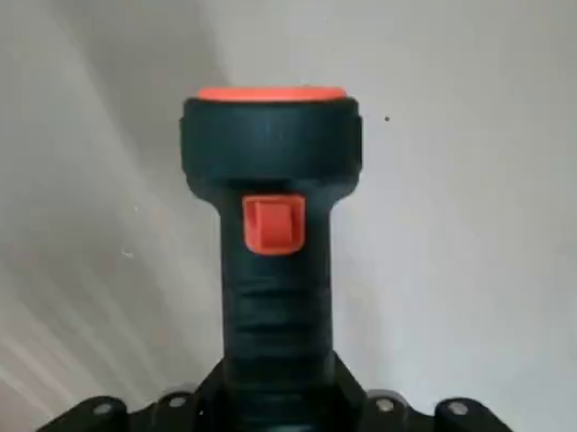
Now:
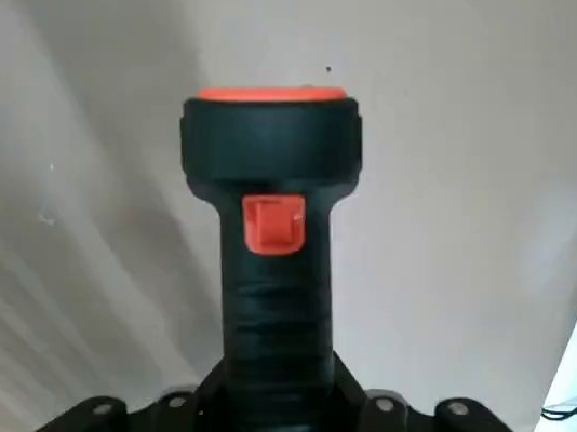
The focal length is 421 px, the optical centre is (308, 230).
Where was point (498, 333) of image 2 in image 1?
[555, 371]
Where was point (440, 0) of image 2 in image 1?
[497, 54]
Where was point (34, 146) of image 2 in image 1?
[122, 190]
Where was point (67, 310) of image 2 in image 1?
[139, 333]
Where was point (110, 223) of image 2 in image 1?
[182, 256]
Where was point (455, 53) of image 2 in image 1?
[512, 101]
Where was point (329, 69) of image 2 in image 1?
[387, 119]
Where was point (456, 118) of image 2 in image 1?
[512, 161]
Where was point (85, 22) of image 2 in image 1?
[173, 85]
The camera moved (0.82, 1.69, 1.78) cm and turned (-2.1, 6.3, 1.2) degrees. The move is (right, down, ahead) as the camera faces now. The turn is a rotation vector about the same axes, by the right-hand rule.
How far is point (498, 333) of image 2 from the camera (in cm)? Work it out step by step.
In image 1: (555, 371)
Lens distortion: small
With the camera's turn undone = (555, 371) rotated by (2.1, -6.3, -1.2) degrees = (497, 342)
Shift in y = 342 - 333 = 9 px, too small to triangulate
Depth: about 50.8 cm
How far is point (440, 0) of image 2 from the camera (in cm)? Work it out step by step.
In image 1: (497, 54)
Lens distortion: small
With the camera's turn undone = (497, 54) rotated by (2.1, -6.3, -1.2) degrees = (443, 40)
Shift in y = 40 - 0 = 40 px
Pixels from centre = 40 - 230 = -190 px
Depth = (focal length * move down - pixels from centre * move ahead) / shift = (421 * 1.69 - (-190) * 1.78) / 40 = (711.49 - (-338.2)) / 40 = 1049.69 / 40 = 26.2 cm
